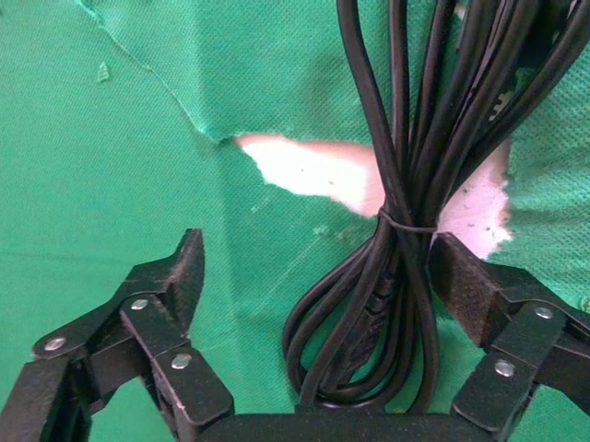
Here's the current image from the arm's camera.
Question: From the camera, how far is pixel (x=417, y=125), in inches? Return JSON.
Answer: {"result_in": 5.4}

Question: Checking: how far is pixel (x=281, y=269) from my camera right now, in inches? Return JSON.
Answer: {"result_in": 6.9}

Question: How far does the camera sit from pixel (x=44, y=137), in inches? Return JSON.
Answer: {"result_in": 7.7}

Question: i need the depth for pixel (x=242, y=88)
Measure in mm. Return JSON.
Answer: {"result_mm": 156}

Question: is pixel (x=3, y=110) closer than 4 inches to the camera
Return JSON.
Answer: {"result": false}

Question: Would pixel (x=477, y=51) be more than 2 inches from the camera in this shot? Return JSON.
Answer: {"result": true}

